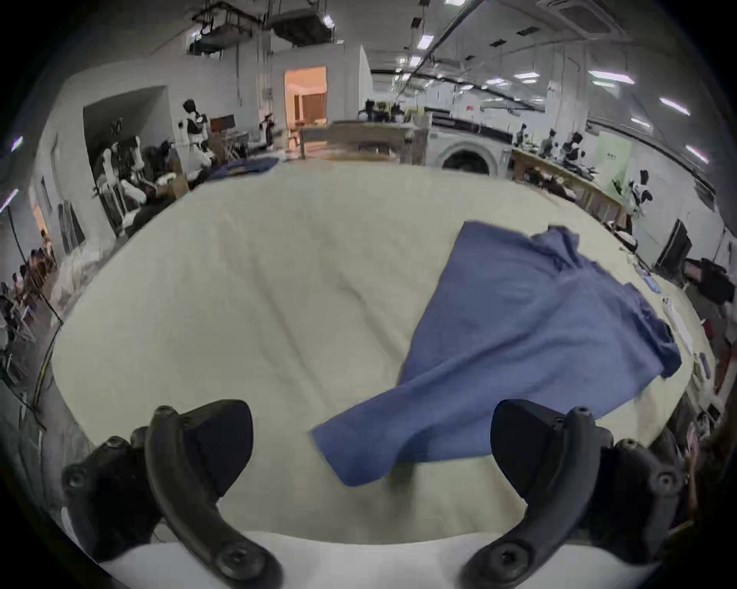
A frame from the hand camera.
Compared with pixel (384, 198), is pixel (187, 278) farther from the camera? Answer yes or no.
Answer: No
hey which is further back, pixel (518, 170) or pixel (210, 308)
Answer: I'd go with pixel (518, 170).
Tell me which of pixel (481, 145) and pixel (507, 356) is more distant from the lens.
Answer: Pixel (481, 145), I'd say.
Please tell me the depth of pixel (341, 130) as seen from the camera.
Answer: Close to 1.132 m.
